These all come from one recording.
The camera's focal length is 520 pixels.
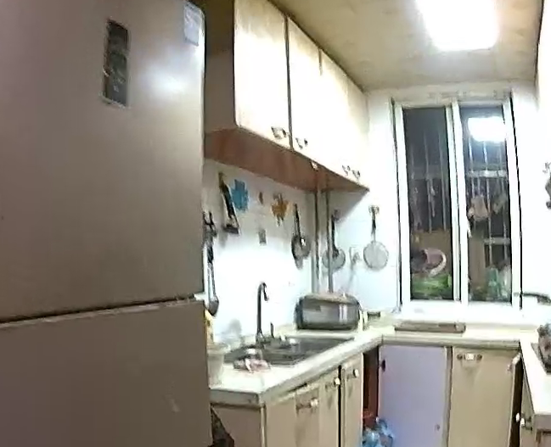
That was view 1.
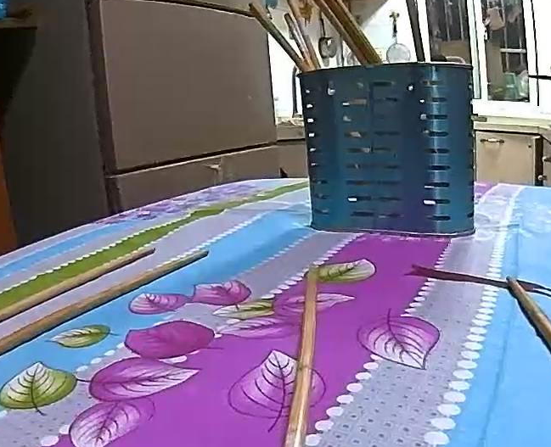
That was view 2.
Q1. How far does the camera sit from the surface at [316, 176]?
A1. 0.45 m

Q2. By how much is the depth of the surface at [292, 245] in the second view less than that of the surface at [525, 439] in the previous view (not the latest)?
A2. 1.09 m

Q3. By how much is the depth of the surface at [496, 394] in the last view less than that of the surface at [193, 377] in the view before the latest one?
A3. 0.90 m

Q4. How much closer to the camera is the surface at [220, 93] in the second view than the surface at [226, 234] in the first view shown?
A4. 1.27 m

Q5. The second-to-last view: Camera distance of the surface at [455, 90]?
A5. 3.17 m

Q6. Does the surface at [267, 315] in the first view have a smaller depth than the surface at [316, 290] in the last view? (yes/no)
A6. no

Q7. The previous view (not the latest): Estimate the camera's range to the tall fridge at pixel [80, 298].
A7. 0.83 m

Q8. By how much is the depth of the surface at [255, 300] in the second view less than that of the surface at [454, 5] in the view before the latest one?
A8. 1.85 m

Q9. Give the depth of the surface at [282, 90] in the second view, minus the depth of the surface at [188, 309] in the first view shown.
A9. 1.61 m

